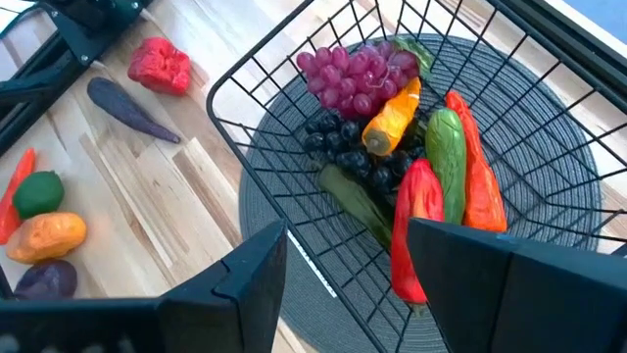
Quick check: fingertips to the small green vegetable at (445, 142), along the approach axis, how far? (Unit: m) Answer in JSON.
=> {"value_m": 0.177}
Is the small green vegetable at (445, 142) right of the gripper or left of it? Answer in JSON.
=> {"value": "right"}
